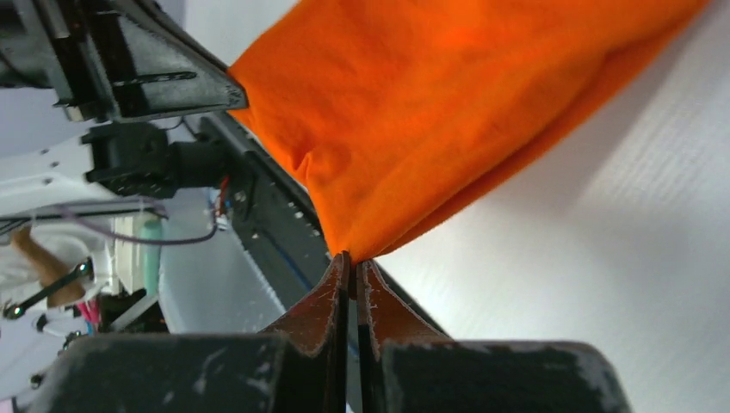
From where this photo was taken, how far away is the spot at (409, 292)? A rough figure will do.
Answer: The spot at (409, 292) sits about 28cm away.
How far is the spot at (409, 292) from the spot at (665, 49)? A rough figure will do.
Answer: They're about 20cm apart.
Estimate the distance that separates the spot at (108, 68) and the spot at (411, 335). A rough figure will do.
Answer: Approximately 24cm.
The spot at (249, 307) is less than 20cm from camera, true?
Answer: No.
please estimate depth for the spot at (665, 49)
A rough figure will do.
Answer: The depth is 15cm.
